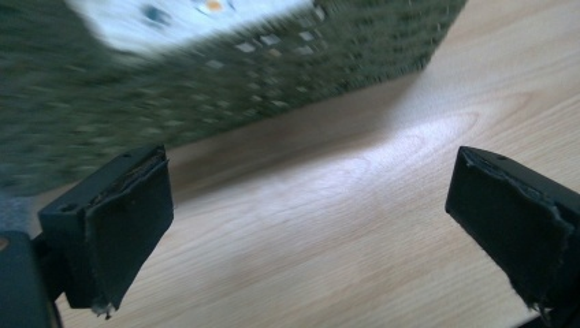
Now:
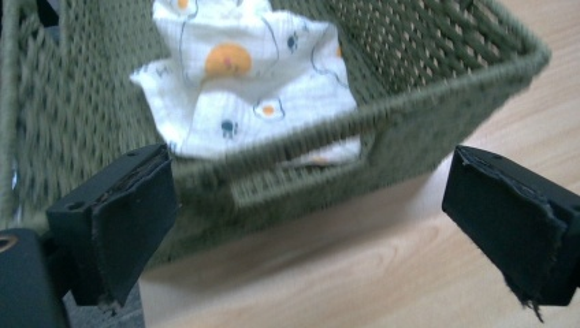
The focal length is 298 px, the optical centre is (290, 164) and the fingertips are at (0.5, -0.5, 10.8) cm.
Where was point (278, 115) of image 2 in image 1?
[227, 11]
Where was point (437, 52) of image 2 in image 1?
out of view
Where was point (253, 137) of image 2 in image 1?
[192, 33]
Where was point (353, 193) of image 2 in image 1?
[314, 97]
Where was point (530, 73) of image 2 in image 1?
out of view
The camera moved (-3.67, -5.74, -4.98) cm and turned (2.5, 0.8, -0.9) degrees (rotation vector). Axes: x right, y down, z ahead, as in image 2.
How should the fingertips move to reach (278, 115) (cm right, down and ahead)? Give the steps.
Match in image 1: (227, 11)
Lens distortion: small
Without the rotation = (227, 11) rotated by (-2.5, -0.8, 0.9) degrees = (226, 26)
Shift in y = 26 - 115 = -89 px
Pixels from centre = 26 - 164 = -138 px
Depth = (focal length · move down - pixels from centre · move ahead) / shift = (298 · (-5.74) - (-138) · (-4.98)) / (-89) = (-1710.52 - 687.24) / (-89) = -2397.76 / (-89) = 26.9 cm
Right of the camera = (x - centre x) · depth / focal length = (278 - 290) · 26.9 / 298 = -1.1 cm
Down from the camera = (y - centre y) · depth / focal length = (115 - 164) · 26.9 / 298 = -4.4 cm
From the fingertips = (right, down, depth) - fingertips = (-1.1, -4.4, 26.9) - (0.5, -0.5, 10.8) = (-1.6, -3.9, 16.1) cm
Is that point where the fingertips would close? no
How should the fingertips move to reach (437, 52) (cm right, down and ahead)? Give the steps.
Match in image 1: out of view, so can't triangulate
Estimated depth ≈ 21.8 cm
Right of the camera = (x - centre x) · depth / focal length = (437 - 290) · 21.8 / 298 = 10.8 cm
Down from the camera = (y - centre y) · depth / focal length = (52 - 164) · 21.8 / 298 = -8.2 cm
From the fingertips = (right, down, depth) - fingertips = (10.8, -8.2, 21.8) - (0.5, -0.5, 10.8) = (10.3, -7.7, 11.0) cm
Is that point where the fingertips would close? no
